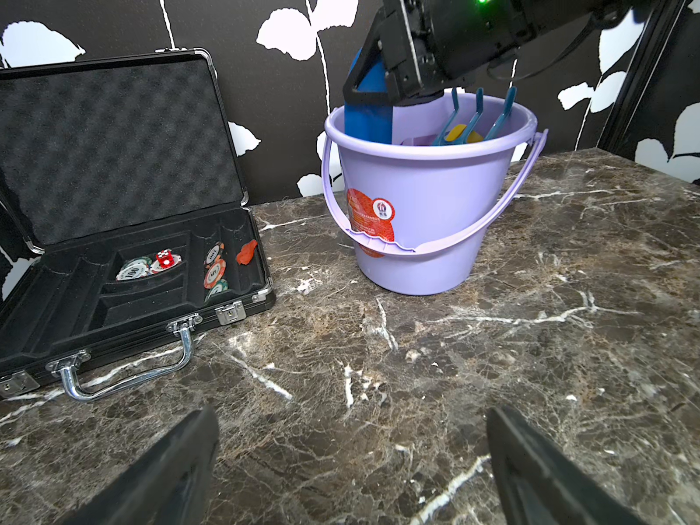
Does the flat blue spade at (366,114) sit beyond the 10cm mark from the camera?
Yes.
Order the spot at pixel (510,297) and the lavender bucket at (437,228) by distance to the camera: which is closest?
The lavender bucket at (437,228).
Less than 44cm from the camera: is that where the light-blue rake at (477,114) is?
Yes.
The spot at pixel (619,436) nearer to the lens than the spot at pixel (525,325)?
Yes.
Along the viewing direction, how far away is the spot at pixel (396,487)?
21.8cm.
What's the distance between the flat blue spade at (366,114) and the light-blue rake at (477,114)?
14.3cm.
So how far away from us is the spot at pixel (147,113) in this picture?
40.3cm.
